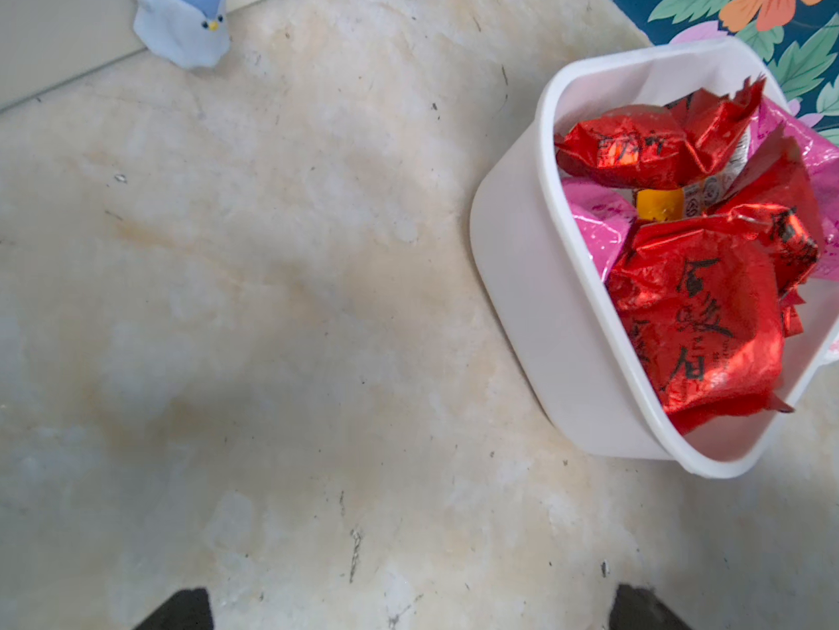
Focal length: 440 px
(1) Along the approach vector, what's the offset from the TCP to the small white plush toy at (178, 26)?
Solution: Around 0.103 m to go.
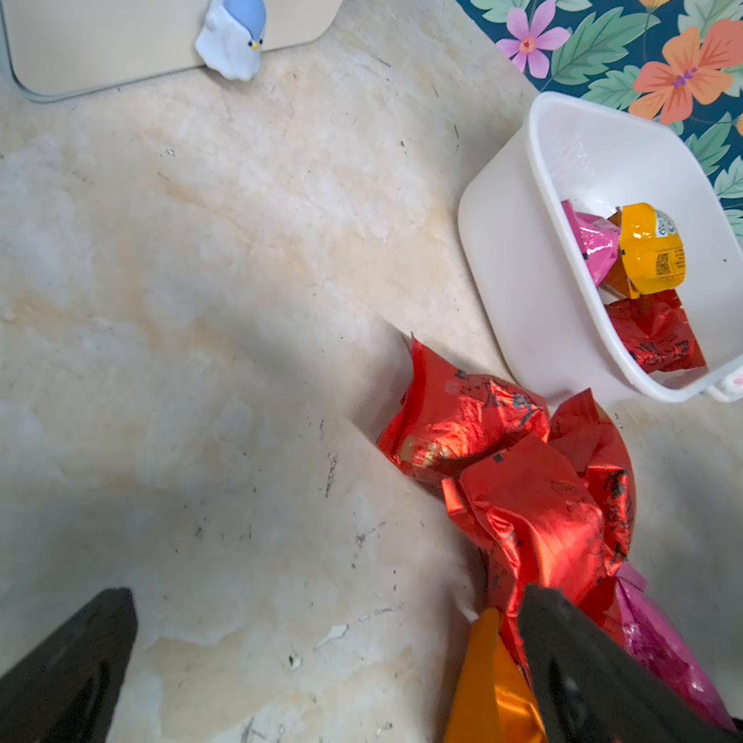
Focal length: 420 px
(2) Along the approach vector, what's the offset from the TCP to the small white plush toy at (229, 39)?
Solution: Around 0.148 m to go.
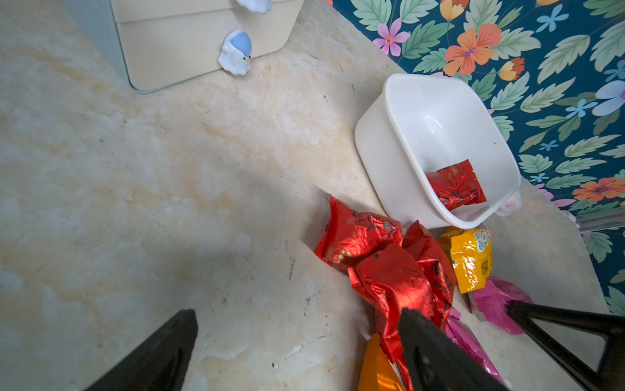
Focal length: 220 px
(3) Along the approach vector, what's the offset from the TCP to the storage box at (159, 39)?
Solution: Around 0.112 m to go.
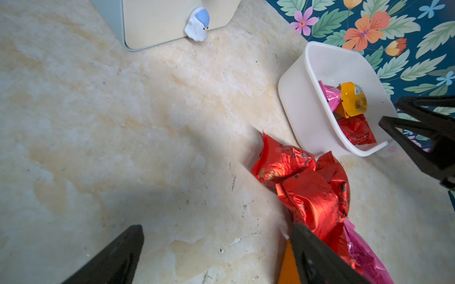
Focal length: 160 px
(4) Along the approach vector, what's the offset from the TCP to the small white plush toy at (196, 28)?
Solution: Around 0.159 m to go.
